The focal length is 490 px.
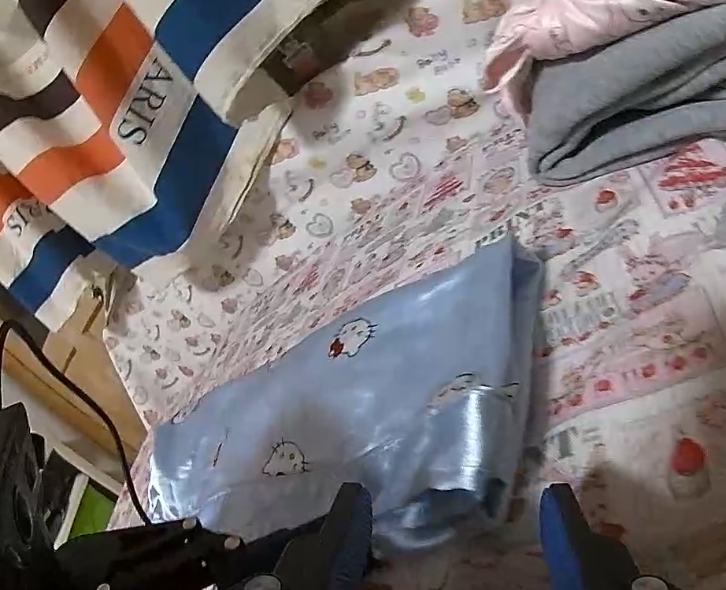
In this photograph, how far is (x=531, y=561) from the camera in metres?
0.12

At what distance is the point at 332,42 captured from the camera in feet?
1.65

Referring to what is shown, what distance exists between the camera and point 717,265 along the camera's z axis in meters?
0.14

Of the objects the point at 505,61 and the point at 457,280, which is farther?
the point at 505,61

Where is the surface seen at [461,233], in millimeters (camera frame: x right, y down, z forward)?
(64, -42, 319)

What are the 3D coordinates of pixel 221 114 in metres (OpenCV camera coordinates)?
(-0.132, -0.165, 0.406)

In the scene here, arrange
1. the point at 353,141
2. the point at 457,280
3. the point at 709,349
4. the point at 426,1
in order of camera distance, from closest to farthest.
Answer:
the point at 709,349, the point at 457,280, the point at 426,1, the point at 353,141

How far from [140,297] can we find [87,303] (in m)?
0.45

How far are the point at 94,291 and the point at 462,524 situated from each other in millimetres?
1085

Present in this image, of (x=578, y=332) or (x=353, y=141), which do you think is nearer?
(x=578, y=332)

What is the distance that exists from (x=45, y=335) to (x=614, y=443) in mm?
1457

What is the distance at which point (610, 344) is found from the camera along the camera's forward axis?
15.9 cm

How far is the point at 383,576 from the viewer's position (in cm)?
16.0

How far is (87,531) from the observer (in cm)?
111.9

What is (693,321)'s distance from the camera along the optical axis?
13.7 cm

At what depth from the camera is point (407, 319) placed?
22.4cm

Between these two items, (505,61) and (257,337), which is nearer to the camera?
(505,61)

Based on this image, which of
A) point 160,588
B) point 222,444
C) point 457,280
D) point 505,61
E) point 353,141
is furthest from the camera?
point 353,141

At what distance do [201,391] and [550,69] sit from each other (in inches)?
18.87

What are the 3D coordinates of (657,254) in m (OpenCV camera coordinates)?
(0.118, -0.020, 0.170)

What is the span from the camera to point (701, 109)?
18.5 cm

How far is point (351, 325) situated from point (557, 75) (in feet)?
0.60

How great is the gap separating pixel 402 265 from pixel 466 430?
20.6 centimetres
